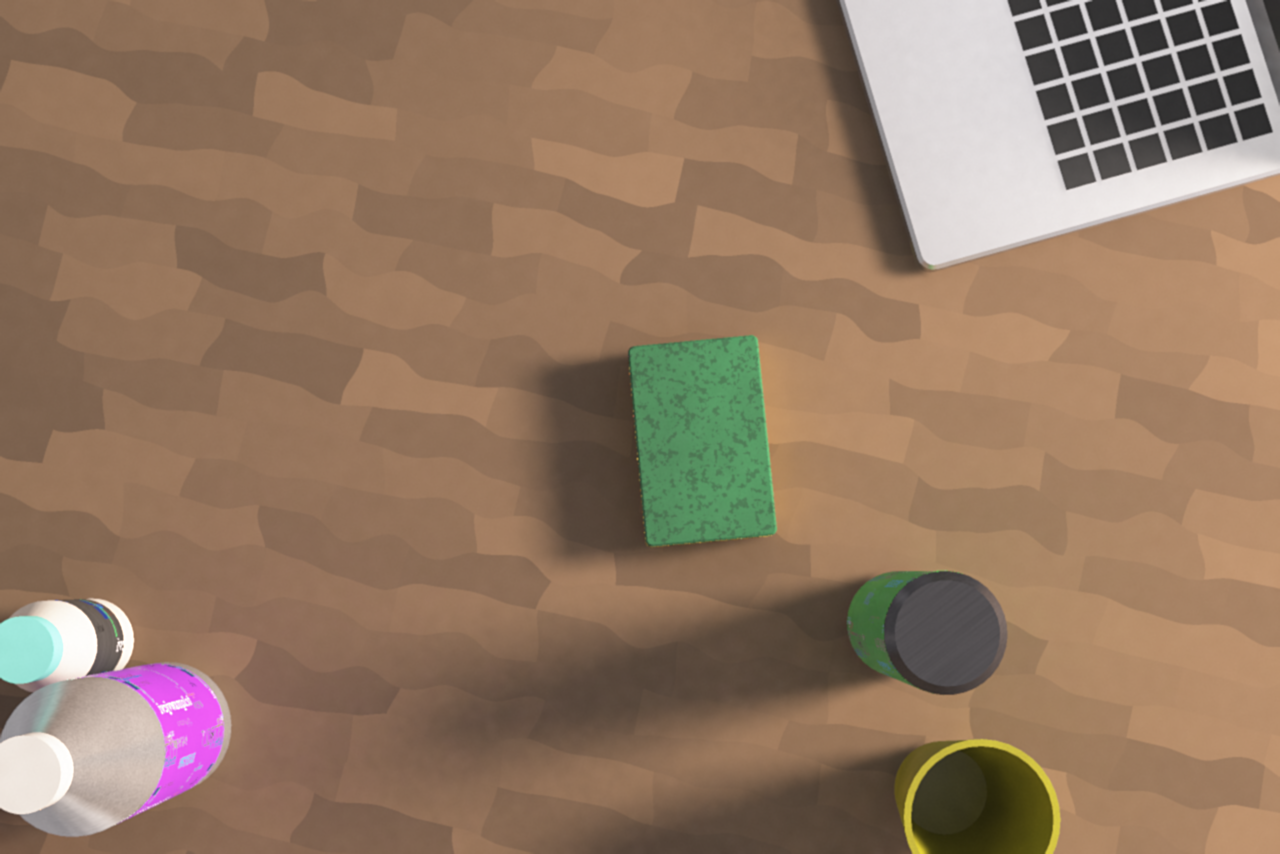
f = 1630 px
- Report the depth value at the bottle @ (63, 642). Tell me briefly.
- Estimated at 74.8 cm.
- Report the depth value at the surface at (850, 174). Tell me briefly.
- Estimated at 85.0 cm.
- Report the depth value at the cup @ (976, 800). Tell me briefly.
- Estimated at 81.8 cm.
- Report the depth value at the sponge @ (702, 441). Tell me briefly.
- Estimated at 81.0 cm.
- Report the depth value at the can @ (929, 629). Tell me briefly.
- Estimated at 69.6 cm.
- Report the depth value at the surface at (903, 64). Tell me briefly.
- Estimated at 84.3 cm.
